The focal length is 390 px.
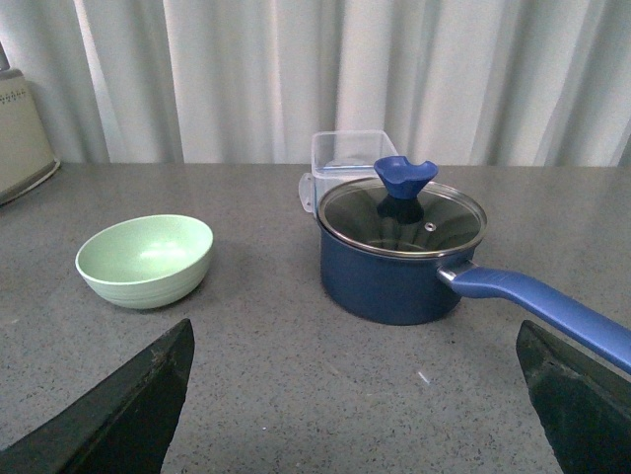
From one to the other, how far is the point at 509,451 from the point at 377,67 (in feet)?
1.953

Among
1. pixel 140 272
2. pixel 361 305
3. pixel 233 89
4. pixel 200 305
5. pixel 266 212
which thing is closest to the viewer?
pixel 361 305

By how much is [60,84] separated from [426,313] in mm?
746

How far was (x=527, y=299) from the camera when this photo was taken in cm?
27.1

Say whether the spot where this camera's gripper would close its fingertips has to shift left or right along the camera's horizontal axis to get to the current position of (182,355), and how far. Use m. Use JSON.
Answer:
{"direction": "left", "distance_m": 0.039}

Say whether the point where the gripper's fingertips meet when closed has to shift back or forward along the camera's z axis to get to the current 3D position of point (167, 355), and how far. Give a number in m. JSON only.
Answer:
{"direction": "back", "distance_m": 0.017}

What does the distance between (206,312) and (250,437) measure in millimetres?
149

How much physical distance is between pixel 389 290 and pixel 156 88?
615 millimetres

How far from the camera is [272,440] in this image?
11.04 inches

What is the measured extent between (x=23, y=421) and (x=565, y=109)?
2.962ft

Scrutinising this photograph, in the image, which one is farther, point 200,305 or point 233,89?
point 233,89

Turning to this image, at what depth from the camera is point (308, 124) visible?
73.1cm

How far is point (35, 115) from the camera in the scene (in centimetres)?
67.9

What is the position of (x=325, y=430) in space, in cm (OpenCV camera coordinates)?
(0.7, 13.8, 28.7)

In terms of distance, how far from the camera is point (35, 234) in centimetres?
53.7

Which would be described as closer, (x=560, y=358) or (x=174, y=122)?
(x=560, y=358)

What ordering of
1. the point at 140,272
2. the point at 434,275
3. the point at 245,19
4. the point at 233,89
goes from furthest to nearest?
1. the point at 233,89
2. the point at 245,19
3. the point at 140,272
4. the point at 434,275

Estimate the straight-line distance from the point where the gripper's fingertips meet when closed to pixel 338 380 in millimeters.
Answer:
243

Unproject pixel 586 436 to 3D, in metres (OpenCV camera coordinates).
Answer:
(0.054, 0.039, 0.078)

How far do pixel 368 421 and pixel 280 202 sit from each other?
1.290 ft

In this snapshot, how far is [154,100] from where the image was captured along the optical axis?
730mm

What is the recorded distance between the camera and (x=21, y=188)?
64.7cm

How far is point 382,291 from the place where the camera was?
0.357m

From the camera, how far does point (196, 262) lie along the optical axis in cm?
38.0

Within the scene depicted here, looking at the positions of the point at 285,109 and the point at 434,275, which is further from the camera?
the point at 285,109

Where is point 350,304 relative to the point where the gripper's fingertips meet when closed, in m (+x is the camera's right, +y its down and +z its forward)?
(0.026, 0.039, 0.288)

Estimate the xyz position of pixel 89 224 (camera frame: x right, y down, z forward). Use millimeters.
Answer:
(-326, -25, 561)
